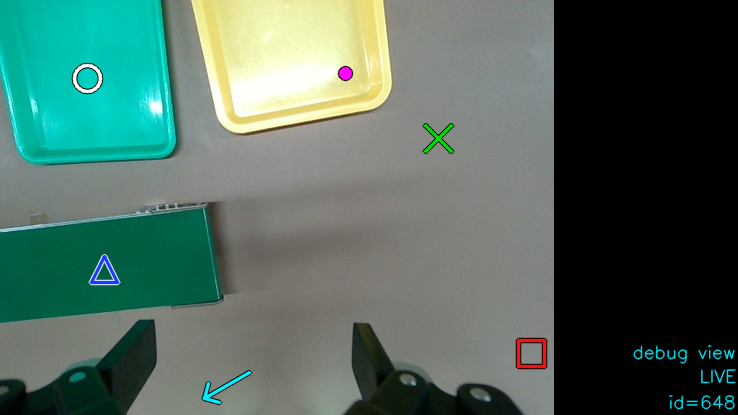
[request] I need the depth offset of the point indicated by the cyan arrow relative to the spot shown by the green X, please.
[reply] 11.0 cm
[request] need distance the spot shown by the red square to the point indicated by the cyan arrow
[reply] 61.7 cm
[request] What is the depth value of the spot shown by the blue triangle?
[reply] 51.1 cm
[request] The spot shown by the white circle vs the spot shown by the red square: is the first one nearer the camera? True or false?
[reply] True
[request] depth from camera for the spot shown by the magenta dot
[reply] 51.3 cm
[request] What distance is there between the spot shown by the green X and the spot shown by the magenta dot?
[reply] 18.1 cm
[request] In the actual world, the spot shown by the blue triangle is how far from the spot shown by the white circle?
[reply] 30.0 cm
